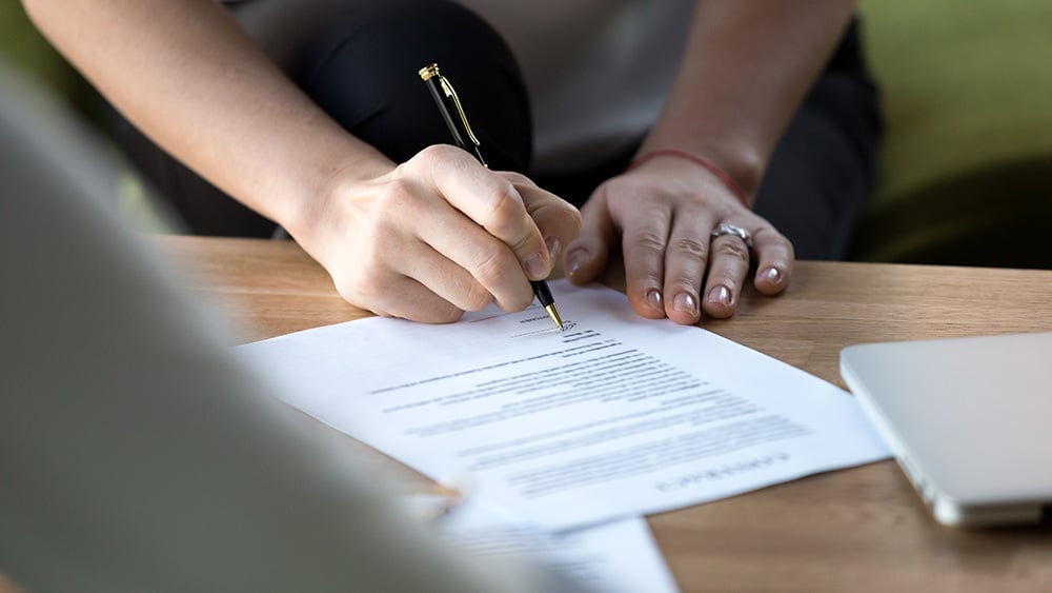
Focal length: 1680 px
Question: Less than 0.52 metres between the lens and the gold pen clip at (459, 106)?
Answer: no

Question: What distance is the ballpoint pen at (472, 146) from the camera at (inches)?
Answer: around 33.3 inches

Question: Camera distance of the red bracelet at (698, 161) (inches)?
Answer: around 38.4 inches

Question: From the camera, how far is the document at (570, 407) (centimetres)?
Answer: around 71.1 centimetres

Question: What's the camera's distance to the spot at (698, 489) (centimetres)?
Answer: around 65.2 centimetres

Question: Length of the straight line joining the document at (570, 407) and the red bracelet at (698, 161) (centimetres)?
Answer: around 30.3 centimetres

